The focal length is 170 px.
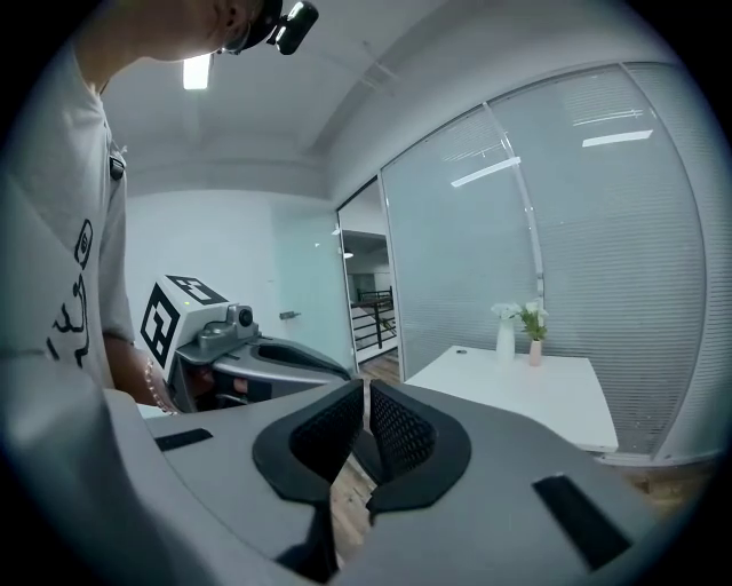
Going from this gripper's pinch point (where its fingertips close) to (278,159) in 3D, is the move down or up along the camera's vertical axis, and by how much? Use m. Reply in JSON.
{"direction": "up", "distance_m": 1.666}

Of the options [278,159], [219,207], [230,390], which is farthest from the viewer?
[278,159]

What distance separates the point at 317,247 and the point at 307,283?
441 mm

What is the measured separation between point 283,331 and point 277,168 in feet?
6.28

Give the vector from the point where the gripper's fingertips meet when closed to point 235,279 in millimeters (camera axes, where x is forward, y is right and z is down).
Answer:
(1335, -1290, -151)

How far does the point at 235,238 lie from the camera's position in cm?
144.6

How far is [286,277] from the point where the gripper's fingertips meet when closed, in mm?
1860

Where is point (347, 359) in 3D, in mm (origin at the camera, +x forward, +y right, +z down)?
(2145, -268, 915)

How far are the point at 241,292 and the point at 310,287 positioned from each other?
72.6 centimetres

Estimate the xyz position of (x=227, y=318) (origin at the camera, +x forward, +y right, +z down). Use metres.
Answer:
(0.139, -0.136, 0.028)

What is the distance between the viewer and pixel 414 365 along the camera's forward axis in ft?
4.61

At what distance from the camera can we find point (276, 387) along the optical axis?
0.10 metres

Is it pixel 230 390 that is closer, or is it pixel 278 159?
pixel 230 390

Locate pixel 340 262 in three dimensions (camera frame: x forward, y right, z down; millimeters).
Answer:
(2142, -346, -344)

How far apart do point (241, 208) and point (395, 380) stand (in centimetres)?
260.4

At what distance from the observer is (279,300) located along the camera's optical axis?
5.548ft

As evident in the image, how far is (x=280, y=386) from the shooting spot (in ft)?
0.33

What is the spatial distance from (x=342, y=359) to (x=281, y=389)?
218.7cm

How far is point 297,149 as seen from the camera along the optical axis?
6.031 feet

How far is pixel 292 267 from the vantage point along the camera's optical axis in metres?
1.78

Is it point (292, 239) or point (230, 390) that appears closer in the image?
point (230, 390)

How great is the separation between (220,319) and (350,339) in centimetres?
214.1

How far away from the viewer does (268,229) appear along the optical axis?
164.0 centimetres

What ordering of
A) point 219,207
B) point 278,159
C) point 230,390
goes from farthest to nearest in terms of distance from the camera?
point 278,159
point 219,207
point 230,390

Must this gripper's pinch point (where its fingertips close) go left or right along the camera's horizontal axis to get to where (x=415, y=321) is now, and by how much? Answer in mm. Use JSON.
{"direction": "right", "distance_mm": 396}

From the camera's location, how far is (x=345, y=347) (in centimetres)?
214.5
